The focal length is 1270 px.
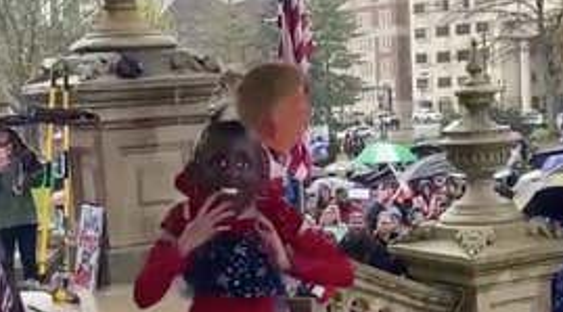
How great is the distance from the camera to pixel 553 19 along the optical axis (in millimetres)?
53731

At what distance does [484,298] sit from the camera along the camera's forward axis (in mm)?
9841

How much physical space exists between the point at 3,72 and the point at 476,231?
906 inches

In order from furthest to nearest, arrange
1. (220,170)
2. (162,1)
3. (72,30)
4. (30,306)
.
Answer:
(72,30), (162,1), (220,170), (30,306)

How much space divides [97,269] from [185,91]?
1754 mm

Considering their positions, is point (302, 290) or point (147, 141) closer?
point (302, 290)

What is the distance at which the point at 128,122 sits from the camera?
35.8ft

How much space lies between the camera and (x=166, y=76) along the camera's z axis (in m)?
11.0

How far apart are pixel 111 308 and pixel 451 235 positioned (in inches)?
108

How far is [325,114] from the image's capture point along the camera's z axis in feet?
182

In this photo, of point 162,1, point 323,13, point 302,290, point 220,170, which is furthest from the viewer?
point 323,13

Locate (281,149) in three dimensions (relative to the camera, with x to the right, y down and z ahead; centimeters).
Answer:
(0, -2, 382)

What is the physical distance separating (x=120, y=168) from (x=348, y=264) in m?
7.44

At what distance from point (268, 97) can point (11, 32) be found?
2704 centimetres

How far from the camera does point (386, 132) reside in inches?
2220

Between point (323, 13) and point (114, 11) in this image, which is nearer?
point (114, 11)

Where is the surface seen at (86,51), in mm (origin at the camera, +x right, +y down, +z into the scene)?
(-1723, -922, 11317)

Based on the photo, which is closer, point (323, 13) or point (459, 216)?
point (459, 216)

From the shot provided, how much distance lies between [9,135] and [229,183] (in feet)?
20.0

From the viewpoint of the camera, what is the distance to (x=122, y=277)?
10939mm

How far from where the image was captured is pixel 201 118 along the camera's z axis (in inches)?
439

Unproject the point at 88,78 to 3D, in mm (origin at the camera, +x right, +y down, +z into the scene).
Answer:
(-1645, -658, 10908)

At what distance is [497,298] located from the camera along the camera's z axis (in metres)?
9.93
